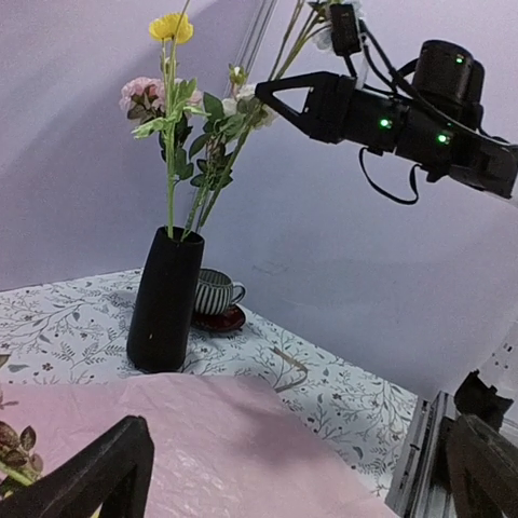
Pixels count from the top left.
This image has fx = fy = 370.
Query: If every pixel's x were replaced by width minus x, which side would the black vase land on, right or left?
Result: Right.
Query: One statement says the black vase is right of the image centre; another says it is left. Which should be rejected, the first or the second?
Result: The first.
